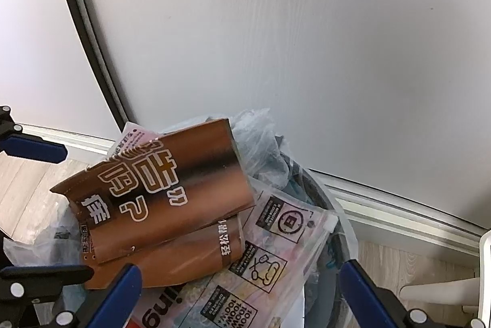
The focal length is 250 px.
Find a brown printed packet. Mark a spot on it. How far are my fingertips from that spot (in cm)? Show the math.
Where the fingertips would meet: at (243, 267), depth ≈ 12.9 cm
Brown printed packet: at (169, 187), depth ≈ 14.4 cm
Ahead = object depth − fingertip depth = 14.4 − 12.9 = 1.5 cm
Right of the fingertips ≈ -4.4 cm
Down from the fingertips ≈ -4.4 cm
Distance = √(ahead² + right² + down²) = √(1.5² + (-4.4)² + (-4.4)²) = 6.4 cm
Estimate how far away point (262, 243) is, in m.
0.14
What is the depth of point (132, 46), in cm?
33.9
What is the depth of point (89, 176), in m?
0.14
